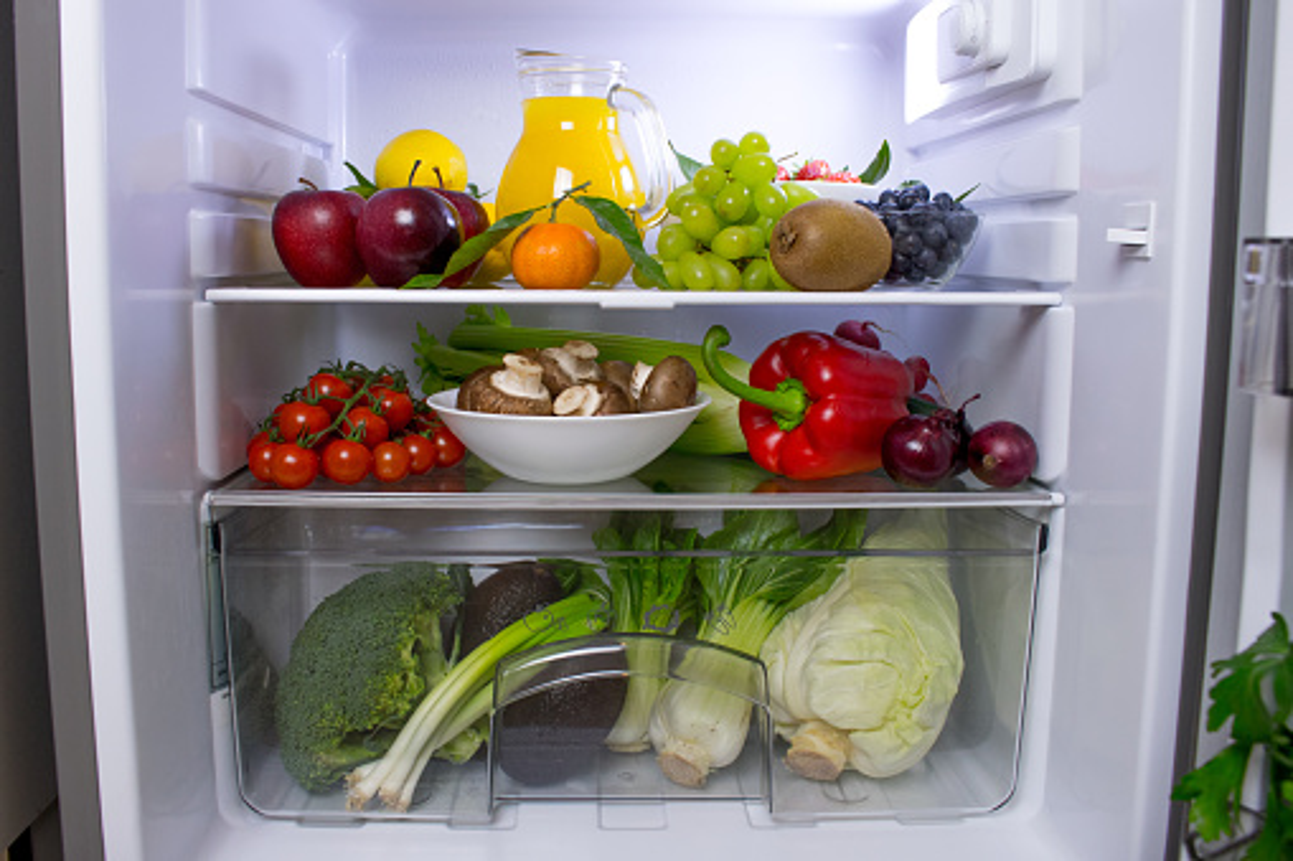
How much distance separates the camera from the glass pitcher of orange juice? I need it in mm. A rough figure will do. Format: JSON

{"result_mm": 1085}

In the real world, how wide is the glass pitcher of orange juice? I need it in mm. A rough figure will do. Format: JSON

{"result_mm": 110}

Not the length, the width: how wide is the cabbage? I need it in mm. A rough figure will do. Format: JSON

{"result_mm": 111}

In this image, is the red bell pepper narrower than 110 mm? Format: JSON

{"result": true}

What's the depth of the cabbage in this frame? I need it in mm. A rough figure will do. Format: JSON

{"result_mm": 1019}

